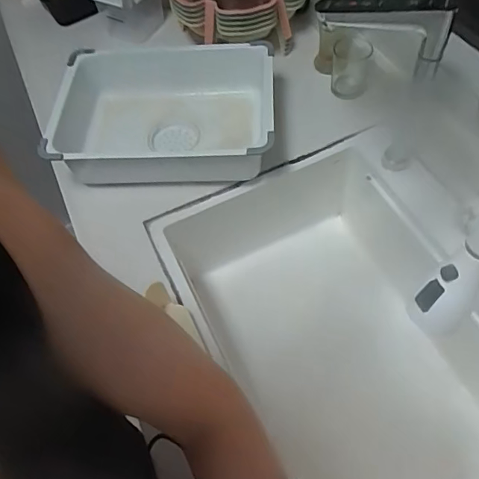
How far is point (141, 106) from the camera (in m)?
0.71
